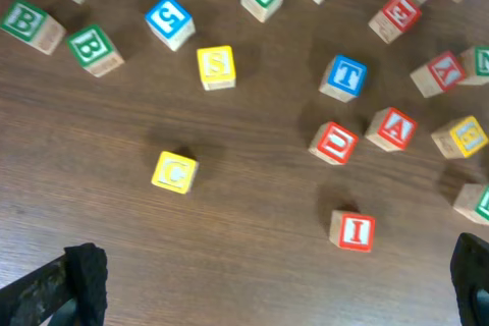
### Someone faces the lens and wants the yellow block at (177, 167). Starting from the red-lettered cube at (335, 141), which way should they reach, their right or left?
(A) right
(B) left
(A)

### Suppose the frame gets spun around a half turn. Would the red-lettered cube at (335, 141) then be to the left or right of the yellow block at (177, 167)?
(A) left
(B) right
(A)

